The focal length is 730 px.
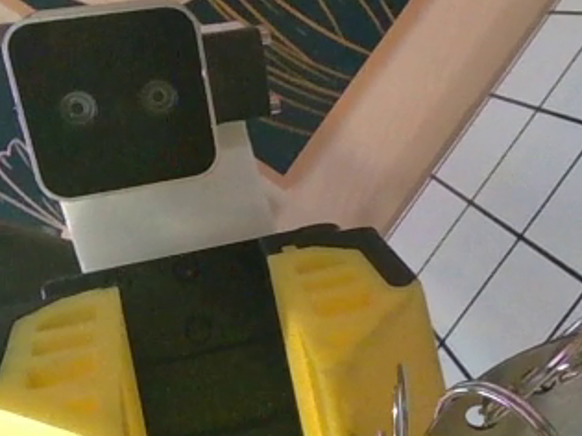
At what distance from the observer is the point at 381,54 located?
2.453ft

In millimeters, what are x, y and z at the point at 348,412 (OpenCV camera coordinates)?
(8, 28, 106)

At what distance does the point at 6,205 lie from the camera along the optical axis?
2.429ft

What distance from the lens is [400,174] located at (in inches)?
30.72

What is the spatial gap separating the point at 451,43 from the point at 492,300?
337 millimetres

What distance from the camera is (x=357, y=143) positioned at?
0.769 metres

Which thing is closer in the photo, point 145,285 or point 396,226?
point 145,285

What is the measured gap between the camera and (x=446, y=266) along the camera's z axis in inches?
23.89

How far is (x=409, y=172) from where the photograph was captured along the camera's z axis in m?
0.769

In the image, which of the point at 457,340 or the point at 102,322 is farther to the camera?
the point at 457,340

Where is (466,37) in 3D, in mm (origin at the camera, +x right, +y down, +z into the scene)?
(186, -190, 754)

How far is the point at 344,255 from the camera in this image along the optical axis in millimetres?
155

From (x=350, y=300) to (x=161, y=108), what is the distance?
0.237ft

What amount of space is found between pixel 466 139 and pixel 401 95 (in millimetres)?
95

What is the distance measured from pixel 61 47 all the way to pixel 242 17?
0.578 metres

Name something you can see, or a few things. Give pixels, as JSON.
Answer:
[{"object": "thin metal keyring", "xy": [396, 411]}]

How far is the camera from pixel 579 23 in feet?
2.082

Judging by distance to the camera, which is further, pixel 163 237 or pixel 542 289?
pixel 542 289
